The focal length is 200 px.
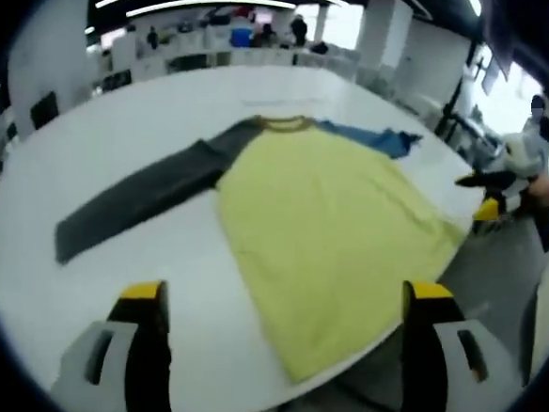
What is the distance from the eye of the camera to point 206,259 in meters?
0.206

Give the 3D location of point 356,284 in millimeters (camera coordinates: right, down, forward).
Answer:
(92, 90, 200)

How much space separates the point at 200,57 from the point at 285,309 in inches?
136.86

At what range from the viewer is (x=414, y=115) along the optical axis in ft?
11.723

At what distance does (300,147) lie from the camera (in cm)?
36.5

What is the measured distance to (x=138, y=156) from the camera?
31.0cm

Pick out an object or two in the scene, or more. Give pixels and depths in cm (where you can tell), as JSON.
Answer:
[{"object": "large white table", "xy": [88, 158]}, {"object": "yellow shirt", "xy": [323, 224], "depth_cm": 25.3}]

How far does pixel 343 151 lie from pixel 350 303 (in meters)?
0.292

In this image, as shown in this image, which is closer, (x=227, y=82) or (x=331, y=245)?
(x=331, y=245)

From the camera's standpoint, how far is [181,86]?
2.002 feet

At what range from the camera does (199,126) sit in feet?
1.299

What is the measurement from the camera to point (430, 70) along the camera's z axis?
268.0cm

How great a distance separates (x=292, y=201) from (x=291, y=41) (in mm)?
2744

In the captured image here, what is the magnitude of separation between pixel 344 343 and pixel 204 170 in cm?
28.7

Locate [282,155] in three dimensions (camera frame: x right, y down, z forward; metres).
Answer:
(0.014, -0.088, 0.341)

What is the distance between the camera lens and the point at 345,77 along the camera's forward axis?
200.5cm

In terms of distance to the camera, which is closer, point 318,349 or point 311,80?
point 318,349

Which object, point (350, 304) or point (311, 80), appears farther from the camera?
point (311, 80)
